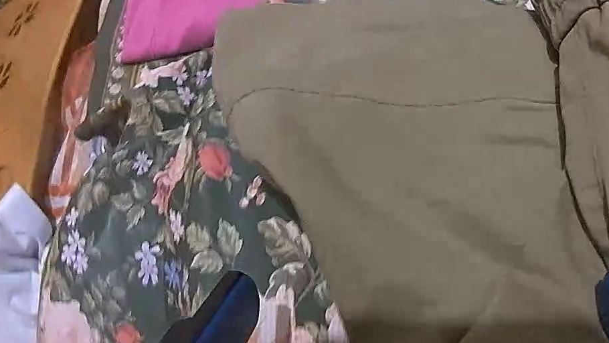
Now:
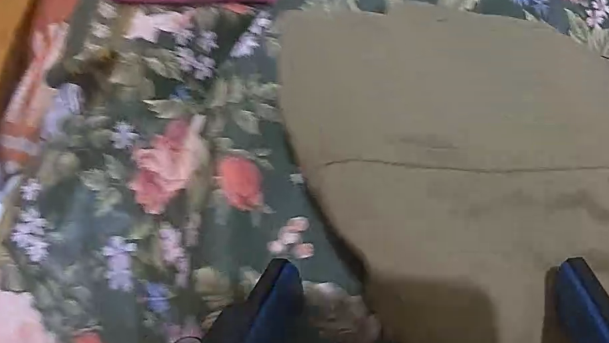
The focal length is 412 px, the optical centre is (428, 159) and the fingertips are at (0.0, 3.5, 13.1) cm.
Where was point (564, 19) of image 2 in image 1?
out of view
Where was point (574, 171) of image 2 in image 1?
[466, 105]
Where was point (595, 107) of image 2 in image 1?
[488, 47]
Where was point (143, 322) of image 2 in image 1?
[167, 302]
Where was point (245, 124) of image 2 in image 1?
[218, 121]
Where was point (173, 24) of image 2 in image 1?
[171, 70]
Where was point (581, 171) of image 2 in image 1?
[474, 103]
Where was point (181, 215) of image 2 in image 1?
[180, 200]
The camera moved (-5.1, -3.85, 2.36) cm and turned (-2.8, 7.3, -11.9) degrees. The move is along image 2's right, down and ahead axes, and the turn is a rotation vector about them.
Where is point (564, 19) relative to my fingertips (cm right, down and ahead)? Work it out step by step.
In image 1: out of view, so can't triangulate
Depth by eye ≈ 20.2 cm
Right of the camera ≈ 7.3 cm
Down from the camera ≈ -7.5 cm
From the fingertips = (right, down, depth) − fingertips = (7.3, -7.5, 20.2) − (0.0, 3.5, 13.1) = (7.3, -11.0, 7.1) cm
Between the fingers? no
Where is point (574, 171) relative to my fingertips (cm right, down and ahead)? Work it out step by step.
In image 1: (466, 105)
Lens distortion: small
Corrected for the turn = (466, 105) rotated by (2.8, -7.3, 11.9) degrees = (426, 88)
Shift in x = 426 − 574 = -148 px
Pixels from centre = 426 − 428 = -2 px
Depth = (focal length × move right − pixels from centre × move ahead) / shift = (412 × (-5.1) − (-2) × 2.36) / (-148) = (-2101.2 − (-4.72)) / (-148) = -2096.48 / (-148) = 14.2 cm
Right of the camera ≈ 5.3 cm
Down from the camera ≈ 0.4 cm
From the fingertips = (right, down, depth) − fingertips = (5.3, 0.4, 14.2) − (0.0, 3.5, 13.1) = (5.3, -3.1, 1.1) cm
Between the fingers? no
